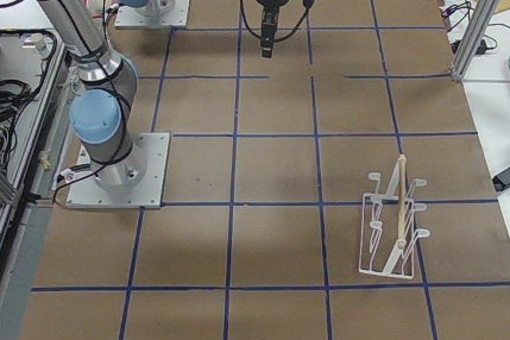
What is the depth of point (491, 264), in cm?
108.4
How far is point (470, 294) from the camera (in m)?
1.047
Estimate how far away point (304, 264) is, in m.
1.092
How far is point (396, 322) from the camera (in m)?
1.016
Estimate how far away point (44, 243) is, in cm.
112.7
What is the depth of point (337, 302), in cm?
104.5
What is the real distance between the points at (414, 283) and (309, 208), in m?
0.326
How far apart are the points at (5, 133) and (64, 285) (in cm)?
146.3
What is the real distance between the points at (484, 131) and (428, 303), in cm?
67.6
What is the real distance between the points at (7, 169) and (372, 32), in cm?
170.3
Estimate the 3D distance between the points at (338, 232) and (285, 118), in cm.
41.7
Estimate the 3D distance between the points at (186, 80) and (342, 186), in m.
0.625
